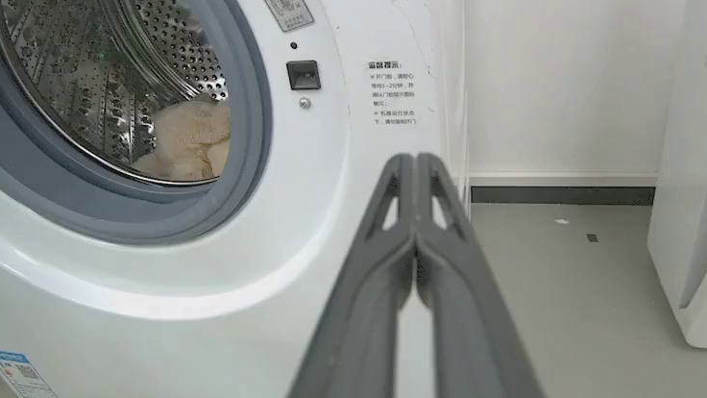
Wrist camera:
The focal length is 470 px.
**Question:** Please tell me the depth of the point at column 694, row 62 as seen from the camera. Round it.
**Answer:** The camera is 52 cm from the point at column 694, row 62.

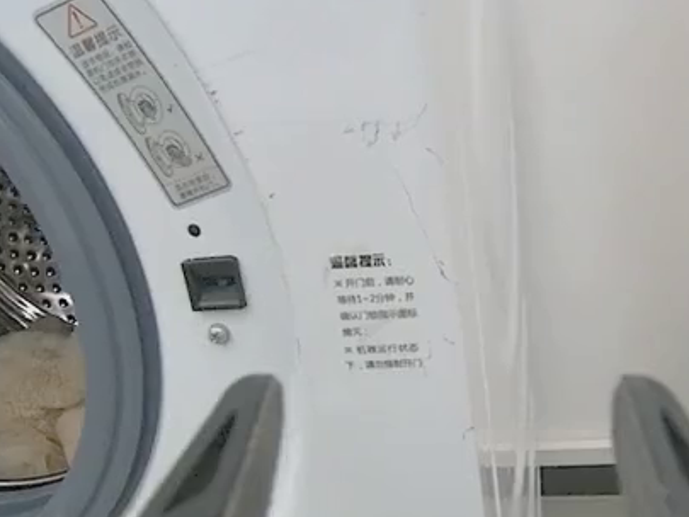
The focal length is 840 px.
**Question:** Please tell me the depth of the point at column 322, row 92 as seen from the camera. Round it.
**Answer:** The camera is 28 cm from the point at column 322, row 92.

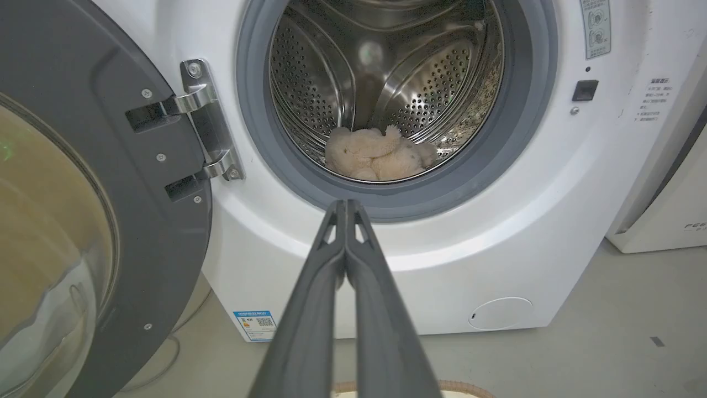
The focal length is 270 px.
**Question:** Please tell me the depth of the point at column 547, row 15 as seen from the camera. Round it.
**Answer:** The camera is 25 cm from the point at column 547, row 15.

